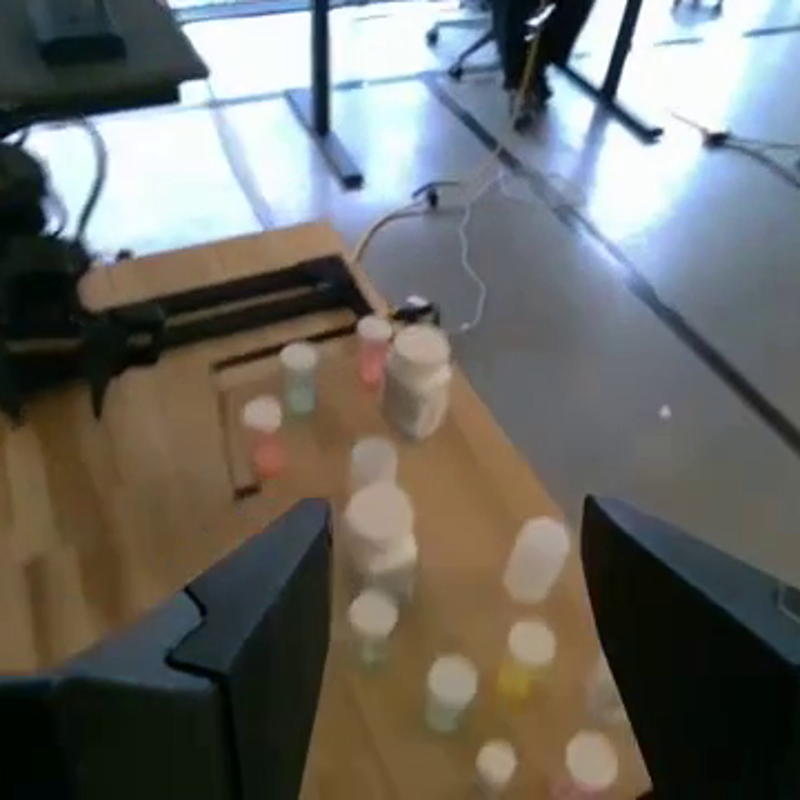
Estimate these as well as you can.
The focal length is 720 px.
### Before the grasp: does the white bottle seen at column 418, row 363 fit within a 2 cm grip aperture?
No.

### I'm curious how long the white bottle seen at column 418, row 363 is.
around 8.8 cm

